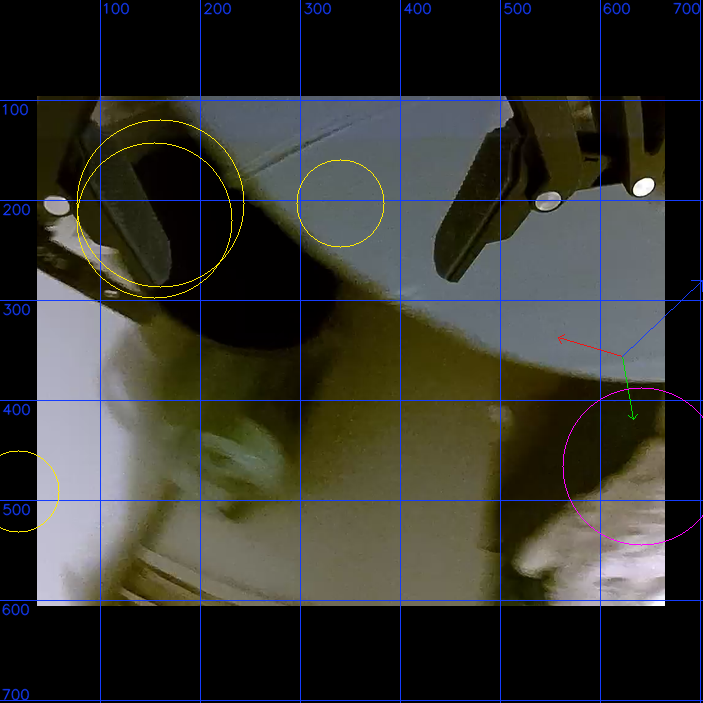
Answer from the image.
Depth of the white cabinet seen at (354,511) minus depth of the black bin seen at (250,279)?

~10.2 centimetres.

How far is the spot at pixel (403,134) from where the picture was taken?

~17.7 centimetres.

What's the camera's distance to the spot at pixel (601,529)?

~61.8 centimetres.

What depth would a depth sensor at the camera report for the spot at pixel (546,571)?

~90.6 centimetres.

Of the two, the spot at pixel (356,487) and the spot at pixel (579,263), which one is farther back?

The spot at pixel (356,487).

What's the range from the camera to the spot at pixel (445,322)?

~26.0 centimetres.

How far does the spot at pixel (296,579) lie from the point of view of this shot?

~50.0 centimetres.

